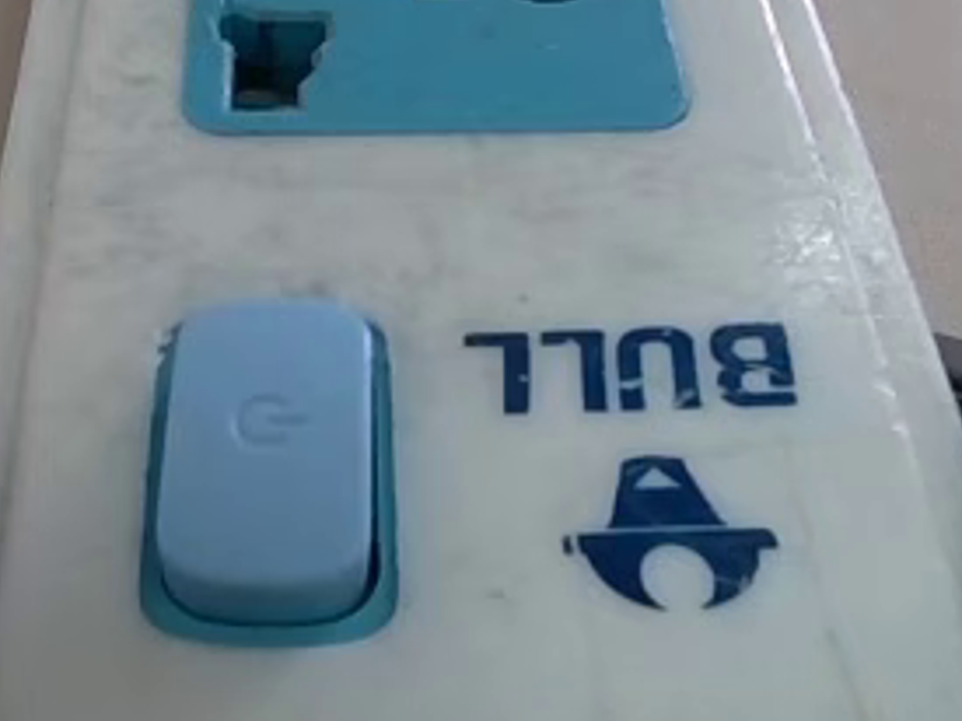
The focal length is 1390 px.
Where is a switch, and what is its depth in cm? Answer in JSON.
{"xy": [267, 428], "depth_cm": 7.1}
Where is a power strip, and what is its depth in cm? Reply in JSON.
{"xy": [470, 579], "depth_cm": 6.8}
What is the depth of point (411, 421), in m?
0.073
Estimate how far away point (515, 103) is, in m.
0.088
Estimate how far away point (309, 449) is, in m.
0.070
